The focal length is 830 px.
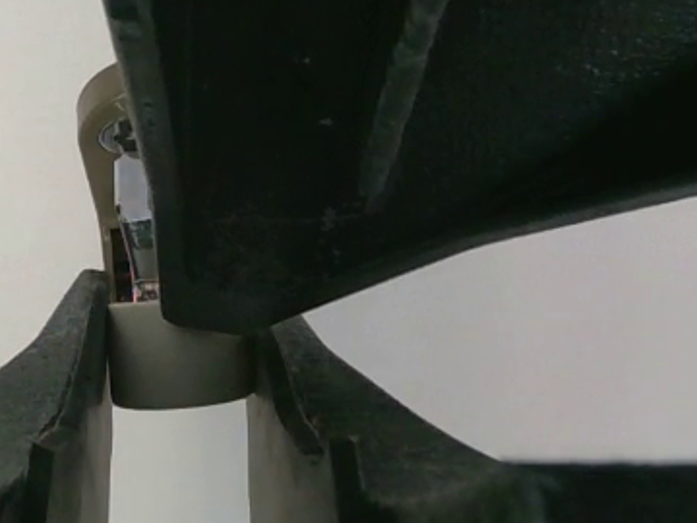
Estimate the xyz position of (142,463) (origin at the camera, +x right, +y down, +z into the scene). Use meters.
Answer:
(-0.076, 0.074, 0.303)

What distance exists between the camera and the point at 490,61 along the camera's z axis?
0.240ft

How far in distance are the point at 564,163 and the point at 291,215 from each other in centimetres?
2.8

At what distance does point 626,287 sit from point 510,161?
15.00 inches

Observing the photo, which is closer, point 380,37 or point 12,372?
point 380,37

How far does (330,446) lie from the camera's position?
78mm

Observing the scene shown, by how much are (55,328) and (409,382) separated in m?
0.274

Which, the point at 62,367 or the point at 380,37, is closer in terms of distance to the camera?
the point at 380,37

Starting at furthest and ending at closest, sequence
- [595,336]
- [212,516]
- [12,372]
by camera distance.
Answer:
1. [595,336]
2. [212,516]
3. [12,372]

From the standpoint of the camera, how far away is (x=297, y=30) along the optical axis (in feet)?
0.226

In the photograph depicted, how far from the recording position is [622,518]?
3.6 centimetres

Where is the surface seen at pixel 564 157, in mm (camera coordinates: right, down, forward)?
(20, -10, 83)

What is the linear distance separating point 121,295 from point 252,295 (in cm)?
3.4

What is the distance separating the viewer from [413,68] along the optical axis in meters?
0.073

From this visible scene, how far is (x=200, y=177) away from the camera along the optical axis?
0.084 metres

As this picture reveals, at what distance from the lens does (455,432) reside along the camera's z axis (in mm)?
400

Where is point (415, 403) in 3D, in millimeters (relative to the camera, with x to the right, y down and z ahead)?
(27, 61, 378)

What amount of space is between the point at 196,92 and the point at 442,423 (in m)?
0.334

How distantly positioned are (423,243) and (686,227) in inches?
15.82

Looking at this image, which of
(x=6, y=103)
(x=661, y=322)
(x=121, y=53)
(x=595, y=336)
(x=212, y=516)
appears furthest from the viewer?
(x=661, y=322)

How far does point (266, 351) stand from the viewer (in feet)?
0.367

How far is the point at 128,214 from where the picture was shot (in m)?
0.131

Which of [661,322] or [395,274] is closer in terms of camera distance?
[395,274]
